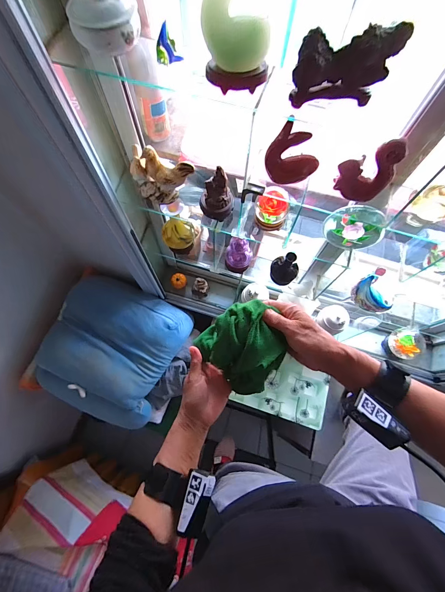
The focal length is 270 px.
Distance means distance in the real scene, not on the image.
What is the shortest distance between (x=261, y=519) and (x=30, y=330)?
1127mm

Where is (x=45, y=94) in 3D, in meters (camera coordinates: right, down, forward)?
(-0.247, -0.281, 0.379)

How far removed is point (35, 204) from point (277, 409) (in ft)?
3.765

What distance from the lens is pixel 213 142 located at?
65.5 cm

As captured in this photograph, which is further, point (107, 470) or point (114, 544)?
point (107, 470)

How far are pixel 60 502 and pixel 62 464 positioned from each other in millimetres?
253

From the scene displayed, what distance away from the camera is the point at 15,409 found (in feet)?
3.614

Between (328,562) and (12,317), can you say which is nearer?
(328,562)

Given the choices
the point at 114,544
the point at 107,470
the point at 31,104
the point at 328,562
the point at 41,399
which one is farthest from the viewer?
the point at 107,470

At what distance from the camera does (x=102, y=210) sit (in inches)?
24.55

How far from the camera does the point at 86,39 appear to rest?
0.368 metres

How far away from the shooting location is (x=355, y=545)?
0.208 meters

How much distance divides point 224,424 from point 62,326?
1039 millimetres

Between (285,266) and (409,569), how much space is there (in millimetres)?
610

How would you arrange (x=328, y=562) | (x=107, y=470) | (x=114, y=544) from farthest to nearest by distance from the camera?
(x=107, y=470)
(x=114, y=544)
(x=328, y=562)

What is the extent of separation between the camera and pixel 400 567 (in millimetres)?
191

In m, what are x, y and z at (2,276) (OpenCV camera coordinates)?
(-0.736, -0.065, 0.909)

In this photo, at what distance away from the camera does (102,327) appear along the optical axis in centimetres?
103.8

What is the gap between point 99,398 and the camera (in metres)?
0.952

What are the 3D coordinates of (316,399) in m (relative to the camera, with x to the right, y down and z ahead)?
(0.366, 0.405, 1.066)

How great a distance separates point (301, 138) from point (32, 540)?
155.9 centimetres

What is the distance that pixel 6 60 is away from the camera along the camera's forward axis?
0.351m
